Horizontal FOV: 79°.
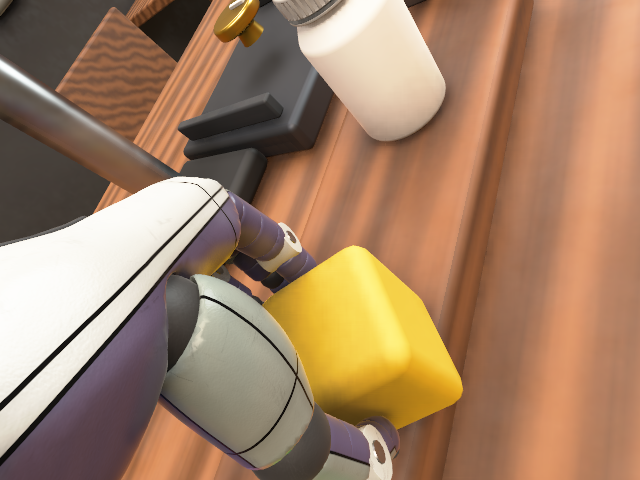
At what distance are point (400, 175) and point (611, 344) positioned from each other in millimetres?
137

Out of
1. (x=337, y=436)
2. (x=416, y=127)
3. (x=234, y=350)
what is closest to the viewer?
(x=234, y=350)

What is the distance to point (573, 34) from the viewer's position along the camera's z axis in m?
0.26

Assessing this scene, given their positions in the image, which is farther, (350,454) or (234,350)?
(350,454)

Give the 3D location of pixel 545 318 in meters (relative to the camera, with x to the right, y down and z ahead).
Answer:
(0.114, 0.040, 0.196)

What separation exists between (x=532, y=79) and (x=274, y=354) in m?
0.27

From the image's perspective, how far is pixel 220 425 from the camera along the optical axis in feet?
0.27

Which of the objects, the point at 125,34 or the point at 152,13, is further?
the point at 152,13

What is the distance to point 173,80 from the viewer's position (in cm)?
78.2

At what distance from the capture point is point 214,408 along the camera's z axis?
0.262 feet

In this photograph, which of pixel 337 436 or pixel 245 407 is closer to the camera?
pixel 245 407

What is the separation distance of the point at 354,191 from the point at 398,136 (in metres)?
0.04

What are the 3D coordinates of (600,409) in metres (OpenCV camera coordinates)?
(0.121, 0.073, 0.168)

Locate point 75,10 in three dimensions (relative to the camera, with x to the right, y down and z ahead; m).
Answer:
(-1.033, -0.969, 1.643)

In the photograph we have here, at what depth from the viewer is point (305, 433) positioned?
3.71 inches

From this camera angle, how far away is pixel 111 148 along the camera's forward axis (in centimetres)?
34.2

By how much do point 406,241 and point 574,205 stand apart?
9.2 centimetres

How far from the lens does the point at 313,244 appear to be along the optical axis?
263mm

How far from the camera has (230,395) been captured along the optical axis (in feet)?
0.26

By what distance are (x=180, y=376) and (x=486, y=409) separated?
0.17m

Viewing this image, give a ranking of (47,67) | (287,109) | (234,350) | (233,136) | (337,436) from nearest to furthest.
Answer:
1. (234,350)
2. (337,436)
3. (287,109)
4. (233,136)
5. (47,67)

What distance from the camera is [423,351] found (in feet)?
0.44

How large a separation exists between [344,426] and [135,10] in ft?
6.72
